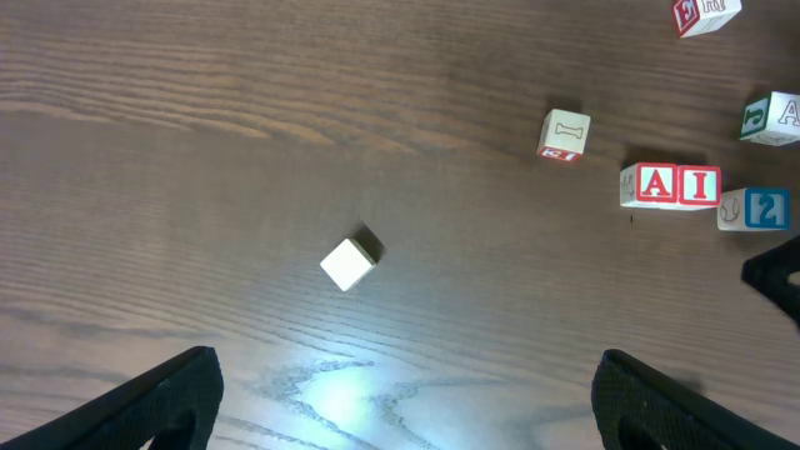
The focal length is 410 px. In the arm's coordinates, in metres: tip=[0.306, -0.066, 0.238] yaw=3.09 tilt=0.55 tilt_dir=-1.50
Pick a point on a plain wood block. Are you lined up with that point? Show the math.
Plain wood block: at (348, 263)
Spot straight below the gripper: (423, 291)
Gap right in the image ≈ -0.058 m
Gap up in the image ≈ 0.023 m
Image right, in the arm's axes = (cos(yaw), sin(yaw)) = (cos(3.09), sin(3.09)) = (-0.999, 0.052)
Image up, in the arm's axes = (-sin(yaw), cos(yaw)) = (-0.052, -0.999)
Move = gap right × image right + gap up × image up = -0.058 × (-0.999, 0.052) + 0.023 × (-0.052, -0.999) = (0.057, -0.026) m
Goal = tip + move = (0.306, -0.066) + (0.057, -0.026) = (0.363, -0.092) m
Length of the move = √(0.057² + (-0.026)²) = 0.063 m
Lined up (within 0.02 m)? 0.063 ≥ 0.02, so no
